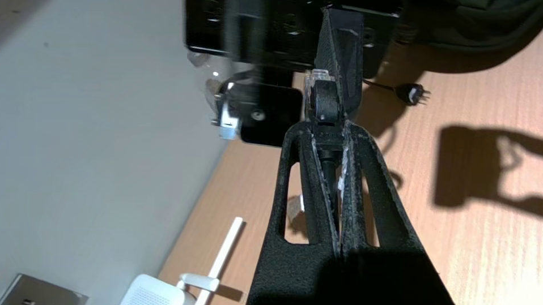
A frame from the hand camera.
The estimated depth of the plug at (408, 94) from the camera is 0.54 metres.
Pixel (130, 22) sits 0.60 metres from the camera.
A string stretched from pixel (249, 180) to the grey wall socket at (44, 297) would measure 0.33 metres.
